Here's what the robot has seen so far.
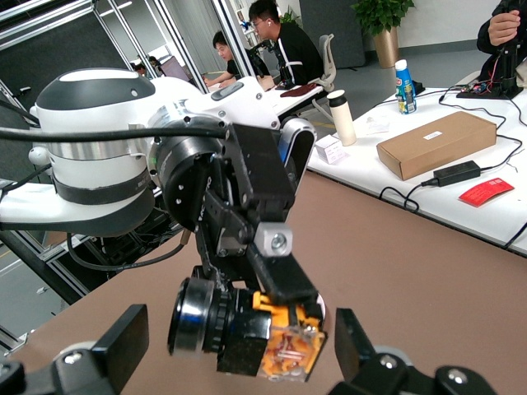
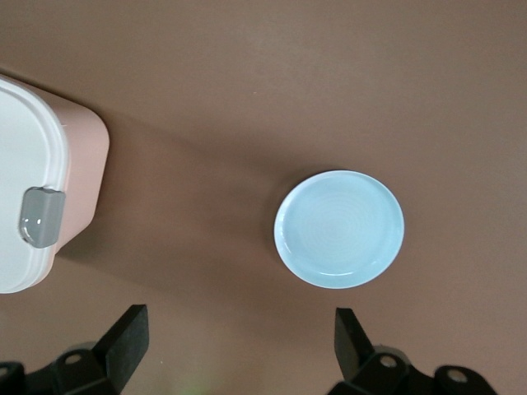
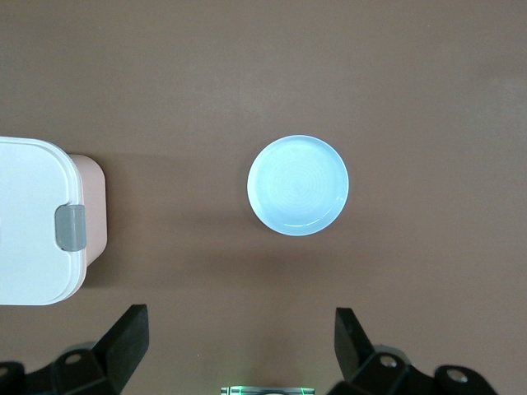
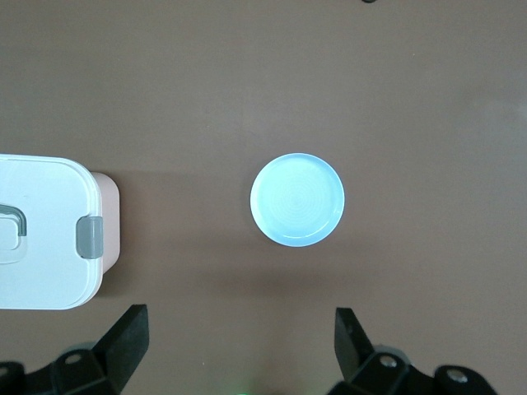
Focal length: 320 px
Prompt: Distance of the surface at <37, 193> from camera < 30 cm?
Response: no

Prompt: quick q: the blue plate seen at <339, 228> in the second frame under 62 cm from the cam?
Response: yes

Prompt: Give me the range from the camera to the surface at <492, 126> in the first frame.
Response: 90.8 cm

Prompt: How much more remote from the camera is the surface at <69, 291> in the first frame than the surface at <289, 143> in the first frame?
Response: 131.5 cm

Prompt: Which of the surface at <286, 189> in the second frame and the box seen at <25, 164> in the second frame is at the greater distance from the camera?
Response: the surface at <286, 189> in the second frame

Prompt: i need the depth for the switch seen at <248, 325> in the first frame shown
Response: 18.5 cm

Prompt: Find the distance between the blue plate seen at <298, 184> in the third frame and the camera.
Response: 59.4 cm

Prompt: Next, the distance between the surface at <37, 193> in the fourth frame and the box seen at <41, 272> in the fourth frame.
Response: 12.2 cm

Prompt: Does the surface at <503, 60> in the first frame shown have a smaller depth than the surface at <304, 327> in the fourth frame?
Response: no

